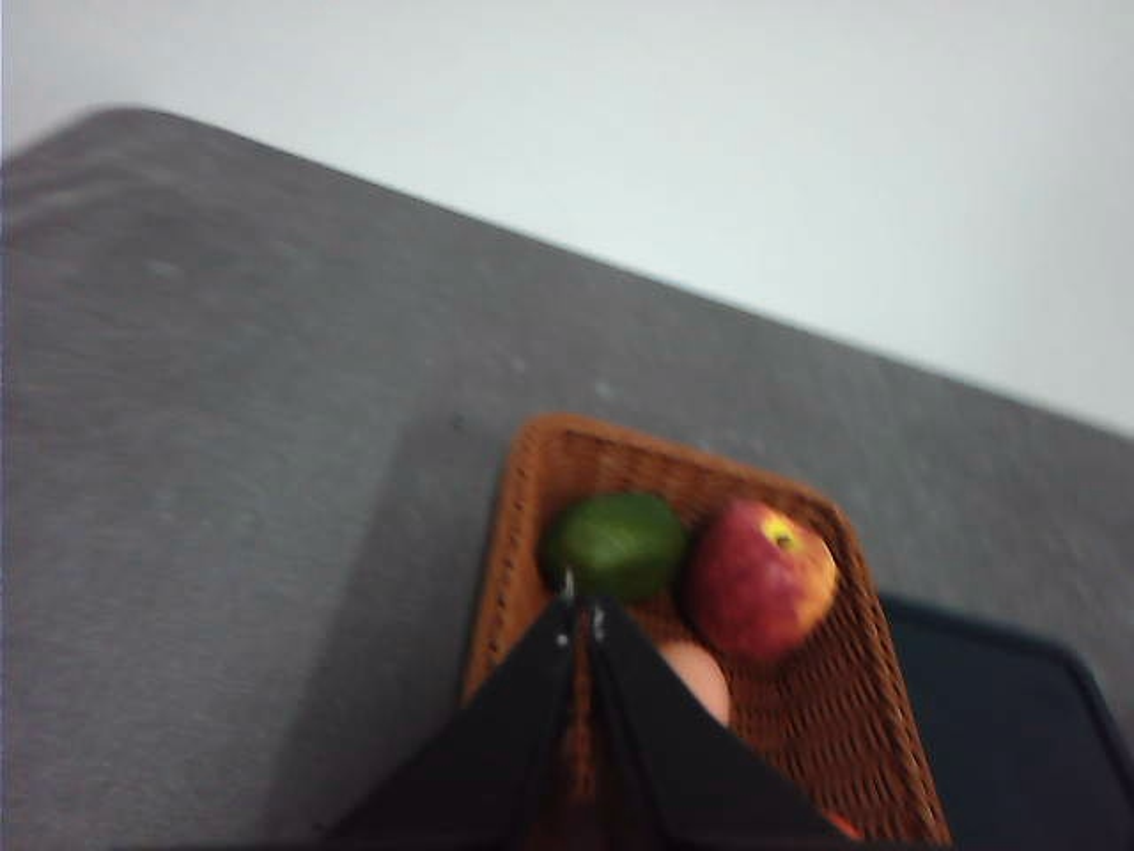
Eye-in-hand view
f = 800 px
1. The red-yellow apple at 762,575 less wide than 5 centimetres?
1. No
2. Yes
1.
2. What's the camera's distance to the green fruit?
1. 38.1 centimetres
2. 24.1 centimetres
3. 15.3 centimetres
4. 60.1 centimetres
1.
